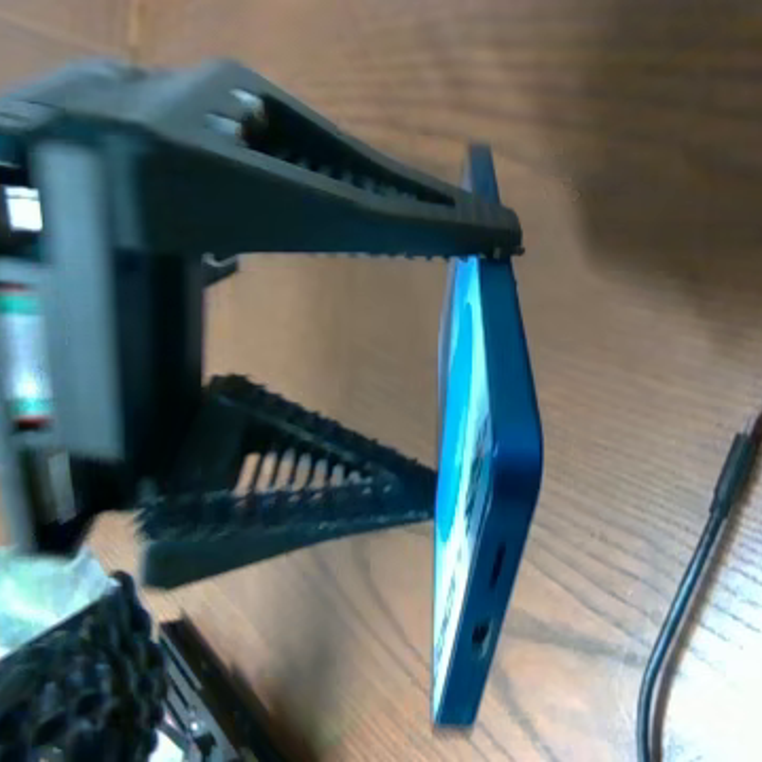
Laterally, the phone lies away from the gripper tips by 0.3 cm right.
To aim directly at the phone, the end effector must shift, in its own camera frame, up.
The distance from the camera to the phone is 10.3 cm.
